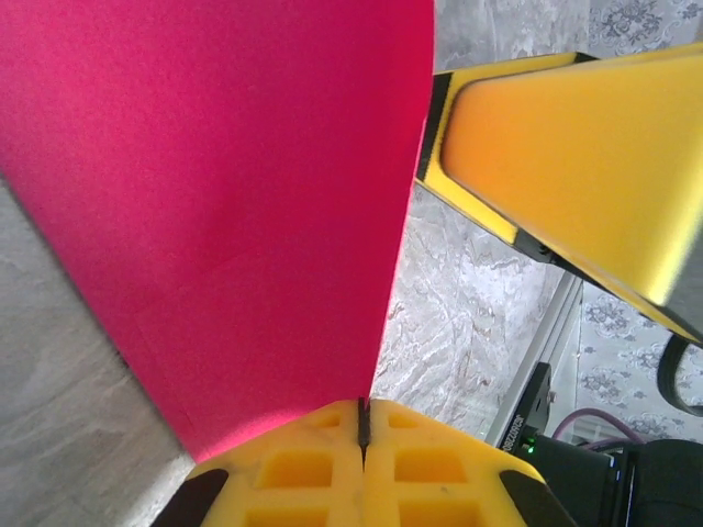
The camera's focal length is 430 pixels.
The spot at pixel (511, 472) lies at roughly 6.1 cm from the camera.
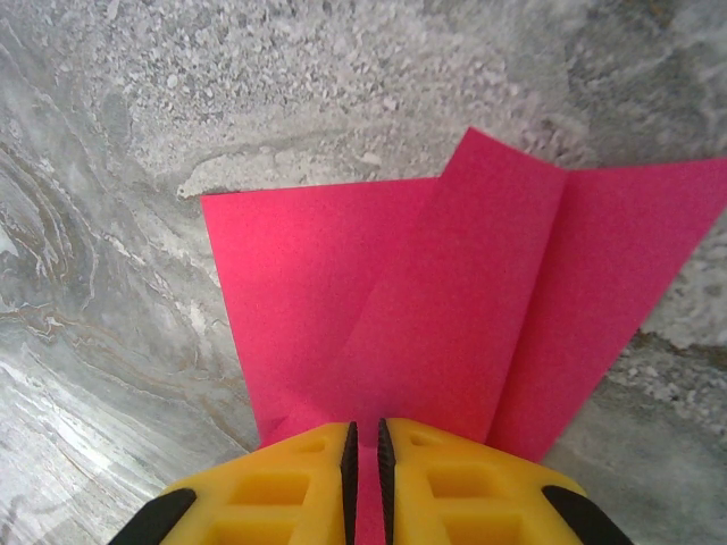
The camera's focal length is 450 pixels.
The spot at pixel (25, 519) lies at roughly 29.3 cm from the camera.
